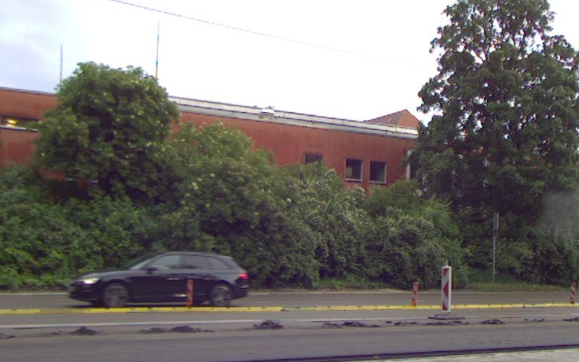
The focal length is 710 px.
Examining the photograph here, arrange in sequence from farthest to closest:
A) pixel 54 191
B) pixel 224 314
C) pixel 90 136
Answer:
1. pixel 54 191
2. pixel 90 136
3. pixel 224 314

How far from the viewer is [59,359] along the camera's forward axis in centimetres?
868

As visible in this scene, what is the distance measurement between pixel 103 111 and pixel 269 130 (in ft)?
34.6

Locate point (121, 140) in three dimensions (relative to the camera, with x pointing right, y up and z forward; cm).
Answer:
(-632, 141, 2737)

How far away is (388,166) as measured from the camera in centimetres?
3984

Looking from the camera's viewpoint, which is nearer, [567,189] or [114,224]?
[114,224]

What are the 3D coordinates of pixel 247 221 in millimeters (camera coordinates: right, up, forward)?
(-1557, -1441, 26150)

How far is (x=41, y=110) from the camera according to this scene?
28.0 metres

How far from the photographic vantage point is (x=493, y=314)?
16.3 metres

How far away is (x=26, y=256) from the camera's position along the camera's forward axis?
24.0m

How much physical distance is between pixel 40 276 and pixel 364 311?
38.3 feet

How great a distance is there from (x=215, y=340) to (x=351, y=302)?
9233mm

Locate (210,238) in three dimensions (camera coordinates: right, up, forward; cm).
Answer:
(-284, -200, 2568)

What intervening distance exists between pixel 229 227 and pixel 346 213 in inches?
210

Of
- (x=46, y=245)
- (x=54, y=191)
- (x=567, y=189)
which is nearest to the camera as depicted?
(x=46, y=245)

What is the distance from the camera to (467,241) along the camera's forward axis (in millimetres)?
34033

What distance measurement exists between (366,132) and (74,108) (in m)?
17.2

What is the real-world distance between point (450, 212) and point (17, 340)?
27220 millimetres

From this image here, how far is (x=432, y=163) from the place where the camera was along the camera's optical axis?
32.8 meters

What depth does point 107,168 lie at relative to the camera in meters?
28.9

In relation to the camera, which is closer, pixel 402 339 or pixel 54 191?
pixel 402 339

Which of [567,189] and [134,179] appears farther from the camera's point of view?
[567,189]

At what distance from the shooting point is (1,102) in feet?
104
